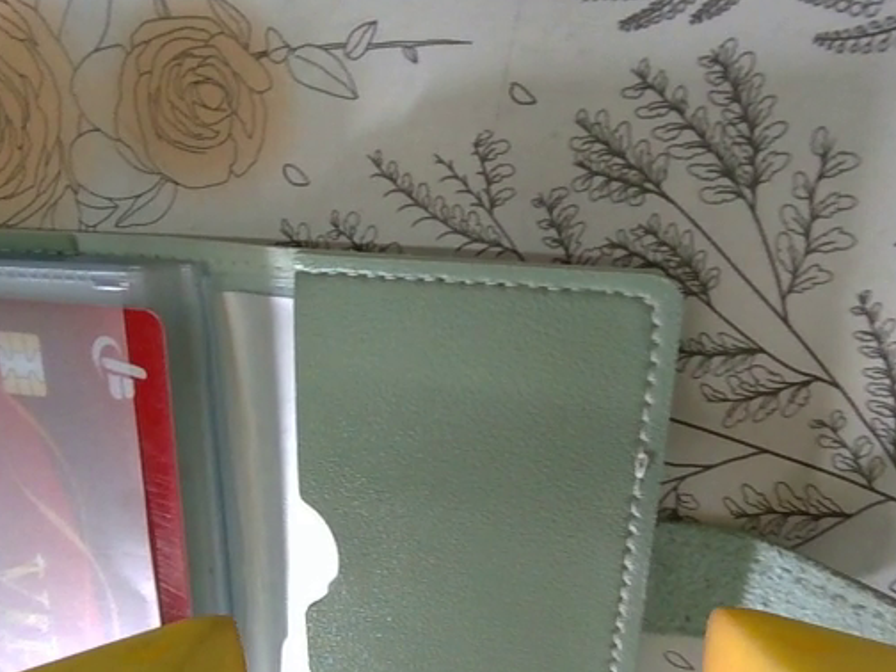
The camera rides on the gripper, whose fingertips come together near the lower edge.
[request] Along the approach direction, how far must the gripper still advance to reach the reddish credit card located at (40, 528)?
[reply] Approx. 35 millimetres.
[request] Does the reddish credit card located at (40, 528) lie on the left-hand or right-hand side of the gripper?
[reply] left
